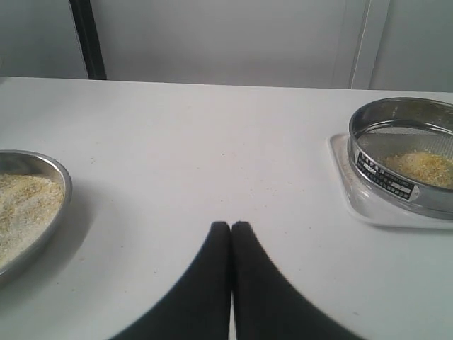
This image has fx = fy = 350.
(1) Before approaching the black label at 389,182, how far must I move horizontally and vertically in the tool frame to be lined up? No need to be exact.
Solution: 19 cm to the right / 10 cm down
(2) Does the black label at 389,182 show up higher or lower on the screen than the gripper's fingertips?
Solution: higher
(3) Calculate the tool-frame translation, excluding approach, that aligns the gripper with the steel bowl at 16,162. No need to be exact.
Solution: 28 cm to the left / 10 cm down
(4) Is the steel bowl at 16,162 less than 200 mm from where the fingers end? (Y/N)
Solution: N
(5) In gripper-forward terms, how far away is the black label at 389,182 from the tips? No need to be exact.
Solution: around 27 cm
